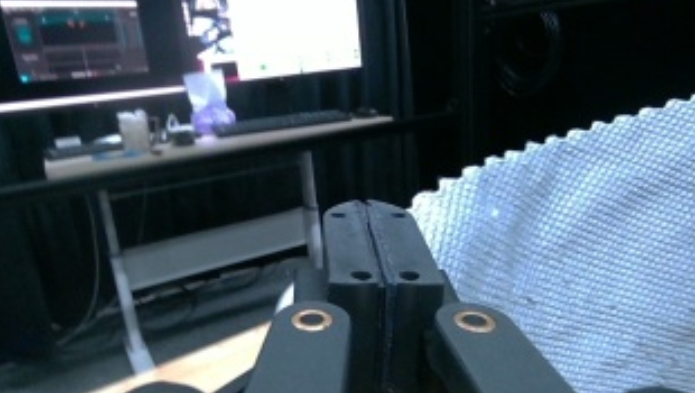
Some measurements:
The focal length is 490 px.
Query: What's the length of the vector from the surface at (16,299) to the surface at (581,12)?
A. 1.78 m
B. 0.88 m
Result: A
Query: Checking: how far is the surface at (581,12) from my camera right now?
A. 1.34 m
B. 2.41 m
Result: A
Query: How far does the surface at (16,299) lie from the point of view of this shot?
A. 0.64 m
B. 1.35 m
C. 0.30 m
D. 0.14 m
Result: B
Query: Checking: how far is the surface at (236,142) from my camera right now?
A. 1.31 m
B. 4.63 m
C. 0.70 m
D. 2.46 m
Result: A
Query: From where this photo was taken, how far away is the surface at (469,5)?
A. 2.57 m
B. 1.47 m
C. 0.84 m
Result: B
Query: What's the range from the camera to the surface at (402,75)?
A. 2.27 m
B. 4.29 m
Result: A
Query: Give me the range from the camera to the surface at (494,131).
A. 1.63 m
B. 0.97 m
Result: A
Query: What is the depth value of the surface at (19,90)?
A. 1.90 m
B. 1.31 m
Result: B
